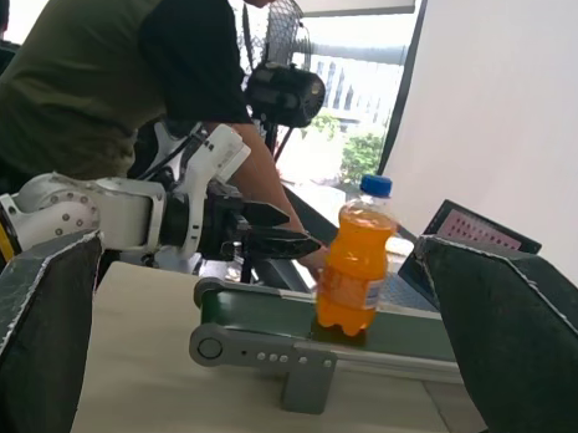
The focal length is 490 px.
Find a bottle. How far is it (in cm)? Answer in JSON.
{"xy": [357, 264], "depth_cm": 43.4}
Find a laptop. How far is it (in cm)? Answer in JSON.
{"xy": [467, 224], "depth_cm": 102.4}
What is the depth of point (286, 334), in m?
0.45
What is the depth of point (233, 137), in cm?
43.7
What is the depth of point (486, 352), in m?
0.08
